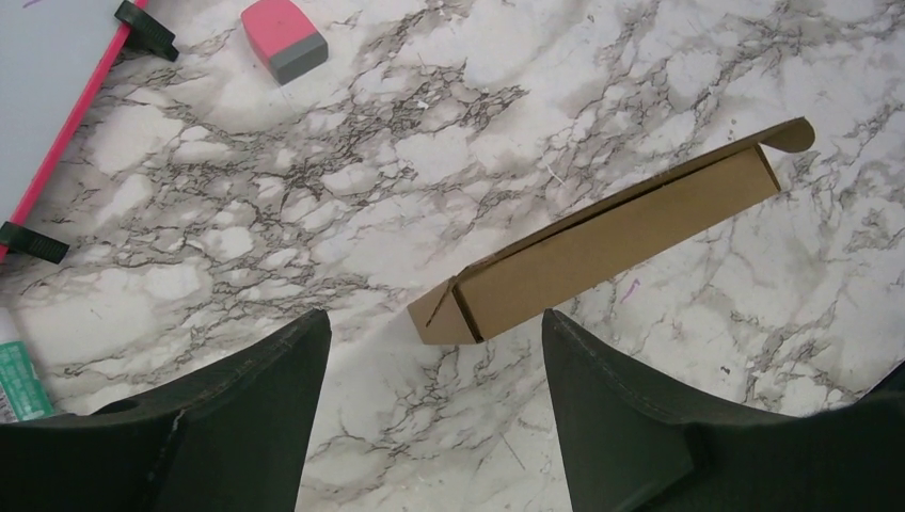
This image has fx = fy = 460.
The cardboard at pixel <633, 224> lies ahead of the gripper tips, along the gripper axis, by 8 cm.
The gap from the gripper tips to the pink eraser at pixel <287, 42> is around 27 cm.
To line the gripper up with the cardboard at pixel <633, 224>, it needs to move 10 cm to the right.
